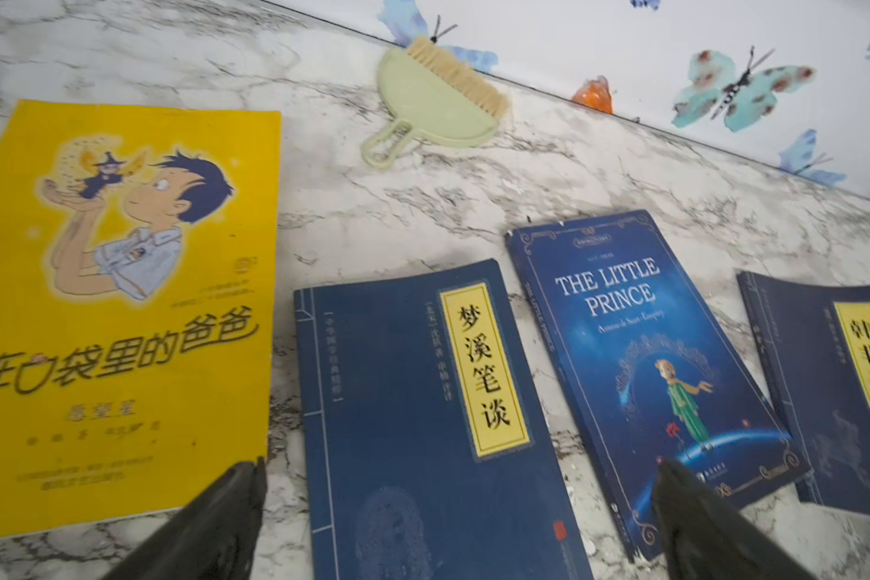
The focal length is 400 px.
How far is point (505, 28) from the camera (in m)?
0.41
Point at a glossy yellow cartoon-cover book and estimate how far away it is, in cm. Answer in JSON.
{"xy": [81, 320], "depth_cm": 18.1}
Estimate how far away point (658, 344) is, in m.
0.29
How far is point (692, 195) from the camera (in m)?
0.43
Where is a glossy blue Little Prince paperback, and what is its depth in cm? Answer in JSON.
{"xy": [649, 356], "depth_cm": 28.4}
